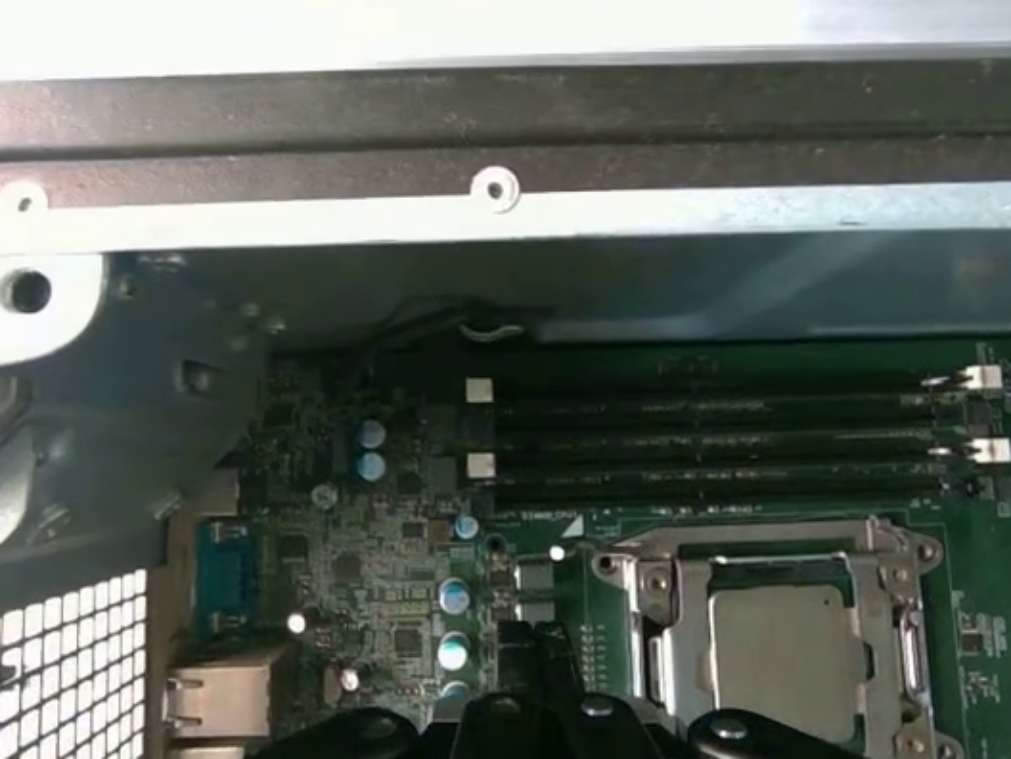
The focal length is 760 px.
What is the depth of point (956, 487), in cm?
21.6
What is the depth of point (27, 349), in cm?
8.0
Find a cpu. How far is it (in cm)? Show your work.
Pixel: (793, 658)
Opposite edges: (713, 664), (866, 664)
Size in pixels = 866 − 713 = 153 px
Physical size ≈ 4.4 cm
Distance = focal length × physical size / size in pixels = 760 × 4.4 / 153 = 21.9 cm
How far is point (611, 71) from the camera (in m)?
0.08
